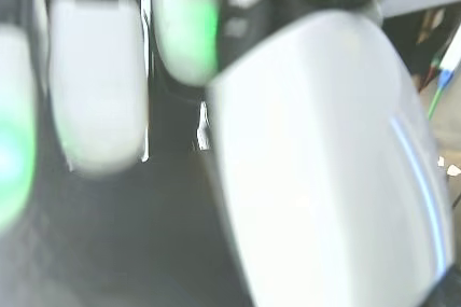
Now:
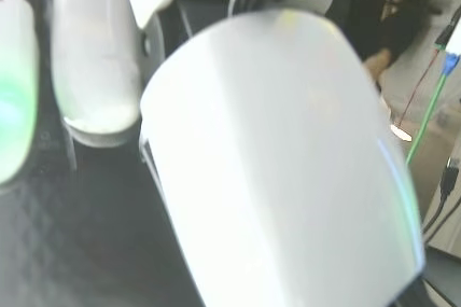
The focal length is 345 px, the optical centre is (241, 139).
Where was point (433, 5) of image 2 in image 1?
out of view
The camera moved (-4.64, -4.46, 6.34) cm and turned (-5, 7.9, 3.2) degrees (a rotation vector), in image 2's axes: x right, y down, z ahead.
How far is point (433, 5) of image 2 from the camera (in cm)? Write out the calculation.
Match in image 1: out of view, so can't triangulate
Depth by eye ≈ 106.5 cm
